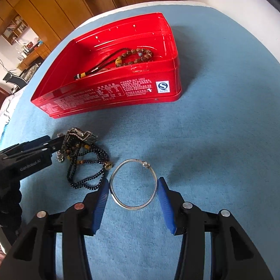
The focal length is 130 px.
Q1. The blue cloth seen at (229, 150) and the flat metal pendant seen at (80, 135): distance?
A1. approx. 18.7 centimeters

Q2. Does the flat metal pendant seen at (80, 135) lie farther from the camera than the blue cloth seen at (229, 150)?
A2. yes

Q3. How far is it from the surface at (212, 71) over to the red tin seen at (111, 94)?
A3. approx. 17.1 centimeters

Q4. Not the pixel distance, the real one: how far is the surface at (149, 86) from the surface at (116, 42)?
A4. approx. 24.5 centimeters

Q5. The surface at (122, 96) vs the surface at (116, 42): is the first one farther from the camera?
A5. no

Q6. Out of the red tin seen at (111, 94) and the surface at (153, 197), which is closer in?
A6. the surface at (153, 197)

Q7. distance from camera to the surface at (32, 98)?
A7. approx. 17.5 centimeters

